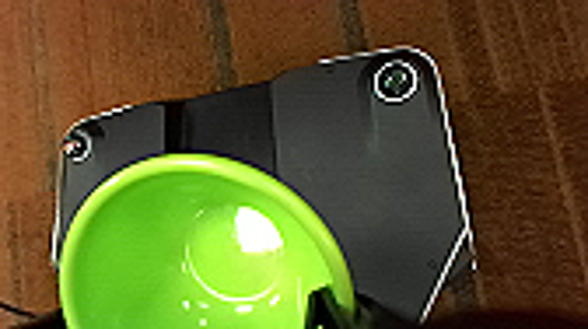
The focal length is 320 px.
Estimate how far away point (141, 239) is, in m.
0.16
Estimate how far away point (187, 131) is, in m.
0.55
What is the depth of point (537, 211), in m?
0.62
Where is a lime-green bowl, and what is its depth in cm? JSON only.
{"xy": [201, 250], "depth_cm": 16.8}
